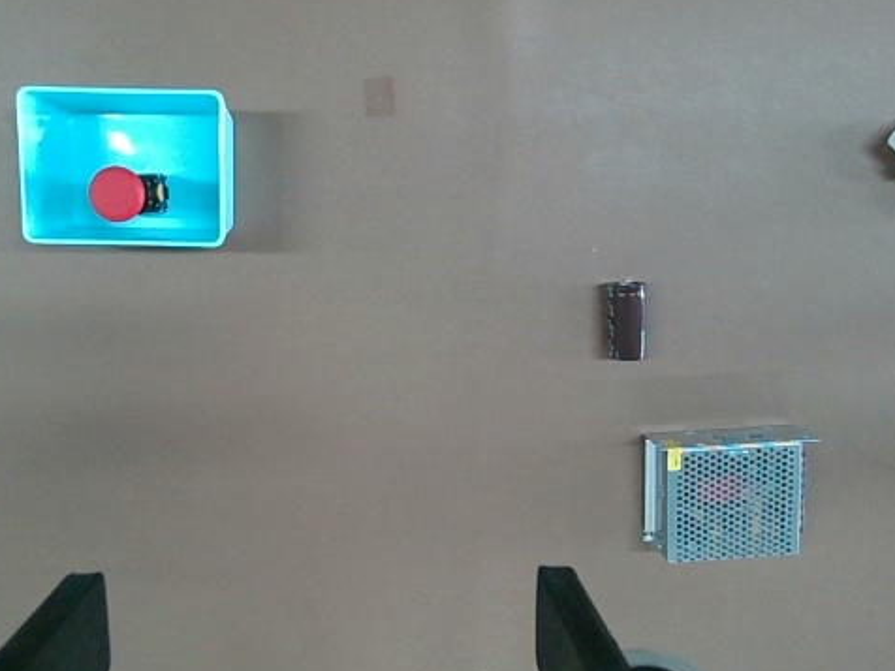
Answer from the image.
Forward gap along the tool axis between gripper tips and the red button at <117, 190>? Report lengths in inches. 13.8
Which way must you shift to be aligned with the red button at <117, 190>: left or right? left
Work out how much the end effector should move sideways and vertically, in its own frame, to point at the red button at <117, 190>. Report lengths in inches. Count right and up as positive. [-6.6, 4.6]
